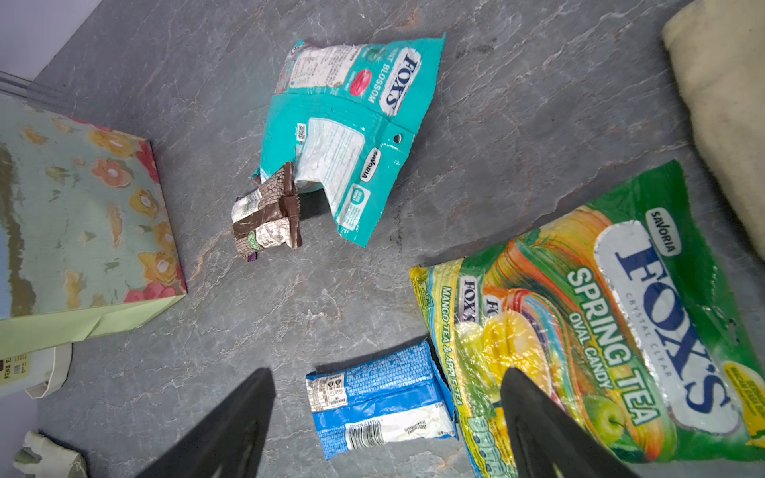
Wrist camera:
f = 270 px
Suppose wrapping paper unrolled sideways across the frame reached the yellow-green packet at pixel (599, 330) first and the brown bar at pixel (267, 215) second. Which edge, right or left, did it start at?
right
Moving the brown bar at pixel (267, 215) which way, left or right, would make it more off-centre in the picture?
left
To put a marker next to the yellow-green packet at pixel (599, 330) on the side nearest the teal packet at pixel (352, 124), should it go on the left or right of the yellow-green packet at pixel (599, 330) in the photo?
left
